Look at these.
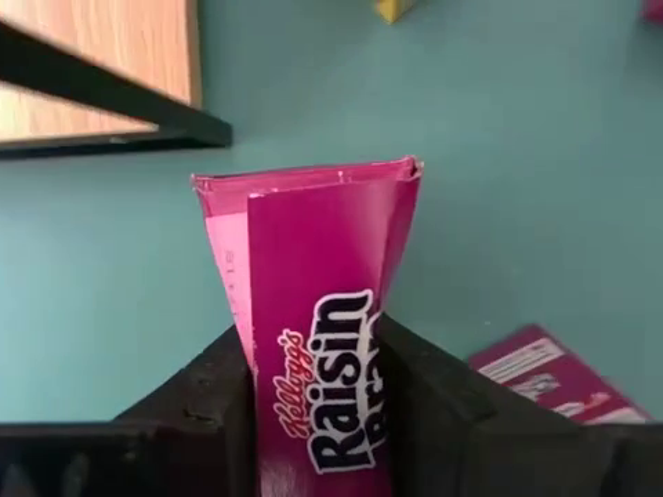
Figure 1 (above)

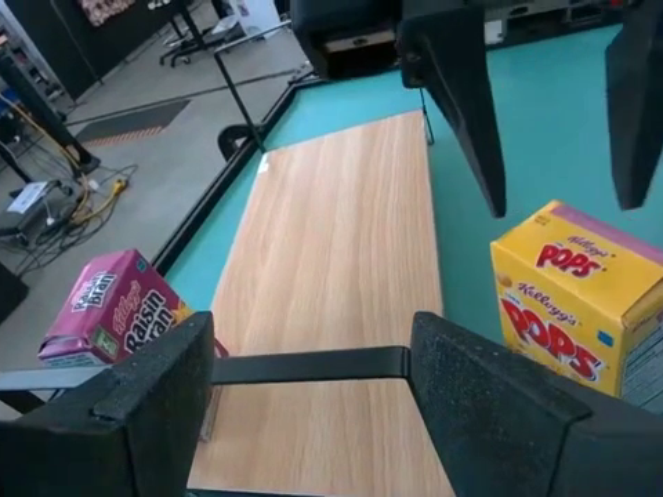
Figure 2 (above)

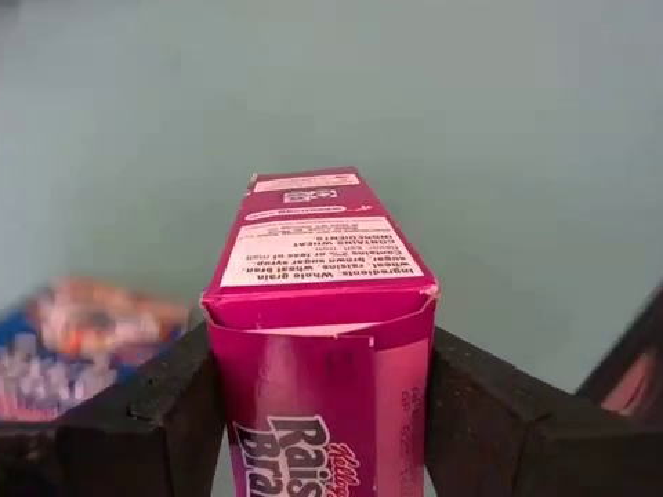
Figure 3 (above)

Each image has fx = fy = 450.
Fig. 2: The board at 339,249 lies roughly 27.7 centimeters from the fingertips.
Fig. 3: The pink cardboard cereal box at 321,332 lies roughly 3.4 centimeters from the fingertips.
